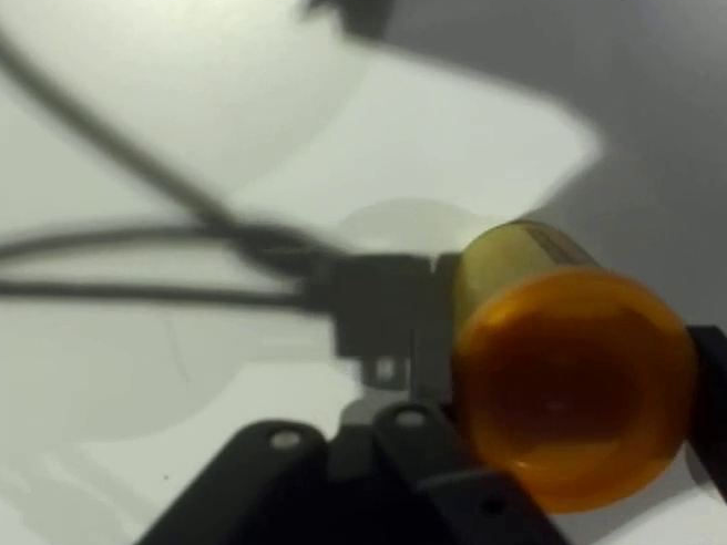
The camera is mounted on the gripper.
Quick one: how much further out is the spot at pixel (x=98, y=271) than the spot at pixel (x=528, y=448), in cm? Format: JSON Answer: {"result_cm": 5.0}
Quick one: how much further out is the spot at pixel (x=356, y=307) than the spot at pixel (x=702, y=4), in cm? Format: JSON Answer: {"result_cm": 3.0}
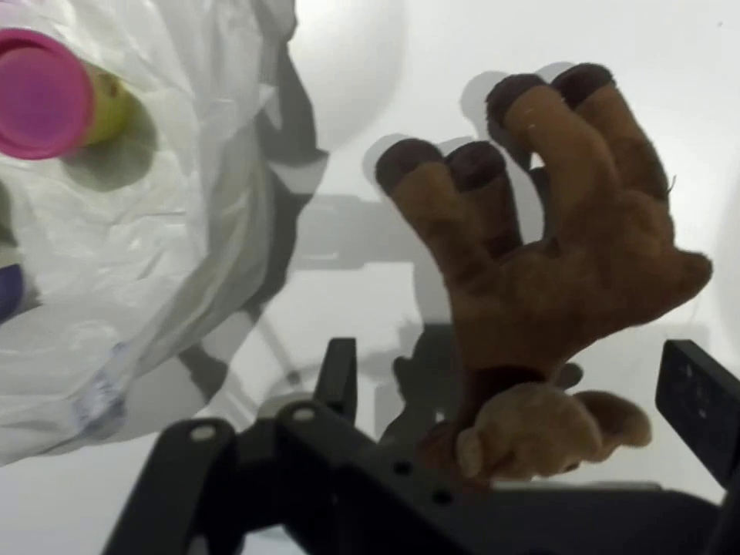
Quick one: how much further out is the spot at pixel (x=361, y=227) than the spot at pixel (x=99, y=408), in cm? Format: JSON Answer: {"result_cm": 6.0}
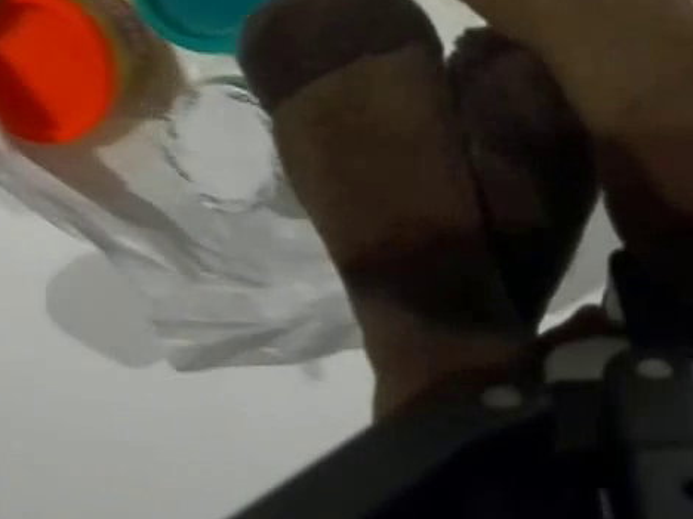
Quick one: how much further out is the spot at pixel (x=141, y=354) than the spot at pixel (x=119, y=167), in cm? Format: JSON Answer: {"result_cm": 6.5}
